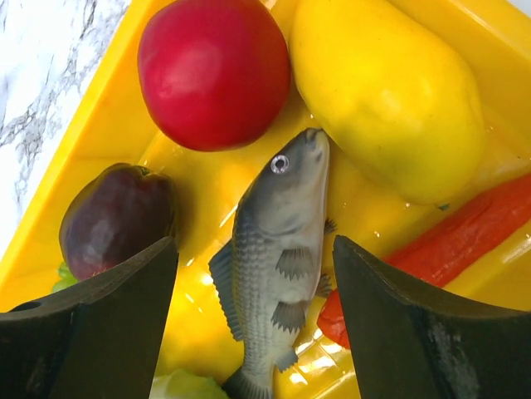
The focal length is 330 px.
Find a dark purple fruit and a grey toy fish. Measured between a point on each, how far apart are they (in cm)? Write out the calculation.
Dark purple fruit: at (122, 212), depth ≈ 18.7 cm
Grey toy fish: at (268, 278), depth ≈ 18.3 cm
Gap in the image plane ≈ 9.2 cm
Depth gap = 18.7 − 18.3 = 0.4 cm
Straight-line distance = √(gap in the image plane² + depth gap²) = √(9.2² + 0.4²) = 9.2 cm
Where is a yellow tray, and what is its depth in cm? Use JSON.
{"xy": [111, 129], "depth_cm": 20.2}
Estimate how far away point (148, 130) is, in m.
0.224
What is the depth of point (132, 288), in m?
0.100
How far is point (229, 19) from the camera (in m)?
0.140
